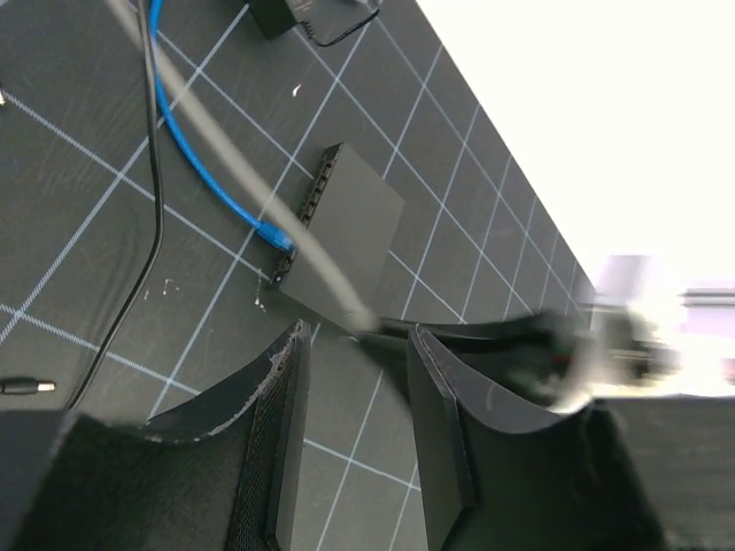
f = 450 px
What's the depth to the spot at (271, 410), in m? 0.087 m.
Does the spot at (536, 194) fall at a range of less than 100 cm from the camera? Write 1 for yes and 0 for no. 1
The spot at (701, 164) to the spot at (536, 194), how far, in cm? 23.5 cm.
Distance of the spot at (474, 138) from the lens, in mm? 641 mm.
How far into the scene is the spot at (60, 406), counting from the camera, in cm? 27.9 cm.
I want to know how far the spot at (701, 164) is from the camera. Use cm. 63.9 cm.
